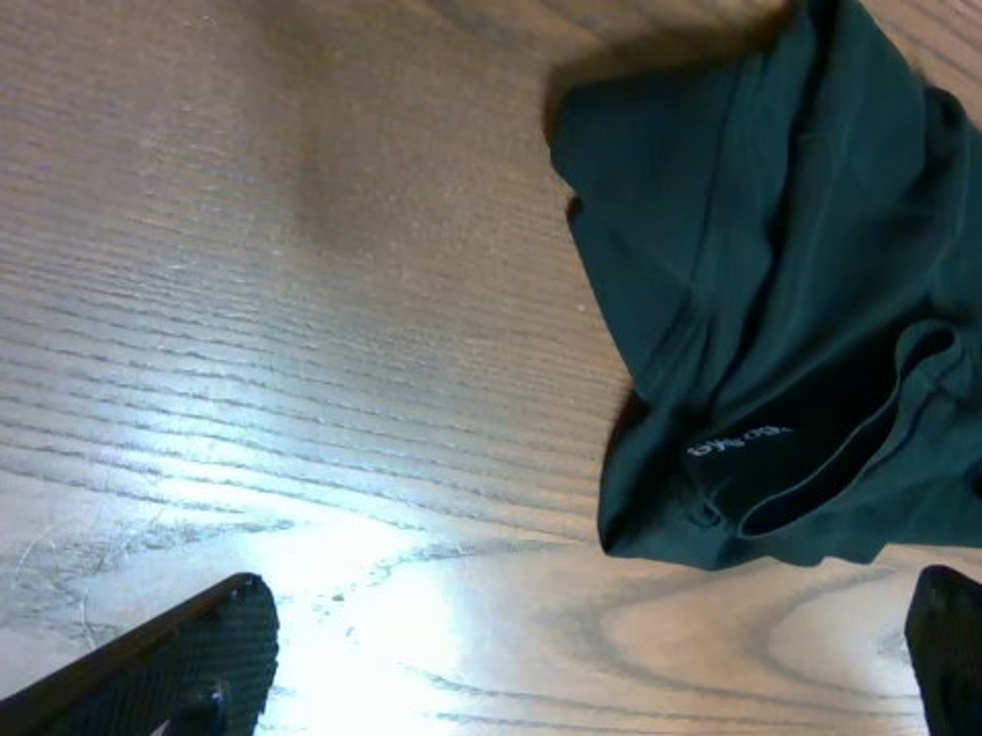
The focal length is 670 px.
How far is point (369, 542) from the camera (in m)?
0.254
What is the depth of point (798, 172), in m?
0.265
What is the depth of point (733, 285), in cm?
27.0
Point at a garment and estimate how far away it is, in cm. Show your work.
Position in the image: (921, 348)
Edges: (886, 40), (896, 541)
Span in the image = √((896 − 886)² + (541 − 40)²) = 501 px
True span ≈ 23.8 cm
Distance from the camera = focal length × true span / span in the image = 670 × 23.8 / 501 = 31.8 cm
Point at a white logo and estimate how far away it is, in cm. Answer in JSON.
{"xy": [717, 446], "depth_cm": 28.7}
